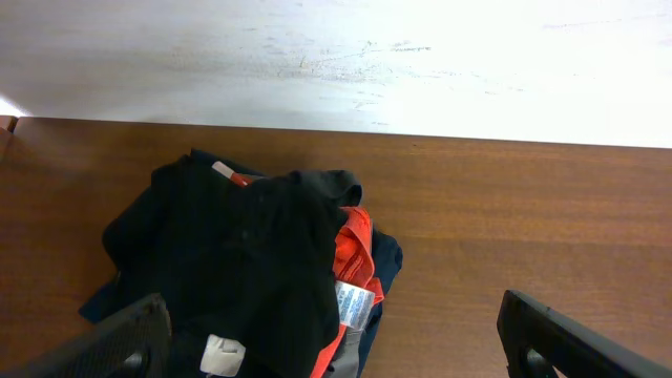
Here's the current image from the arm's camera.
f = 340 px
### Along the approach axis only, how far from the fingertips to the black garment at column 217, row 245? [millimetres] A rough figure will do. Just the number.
165

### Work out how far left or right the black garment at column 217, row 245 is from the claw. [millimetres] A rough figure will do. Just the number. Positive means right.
-100

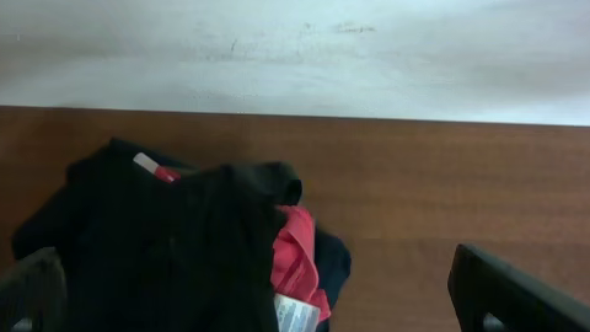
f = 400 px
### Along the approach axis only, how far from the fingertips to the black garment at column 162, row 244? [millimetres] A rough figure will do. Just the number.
161

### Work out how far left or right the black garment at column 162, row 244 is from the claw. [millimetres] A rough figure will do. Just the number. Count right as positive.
-74

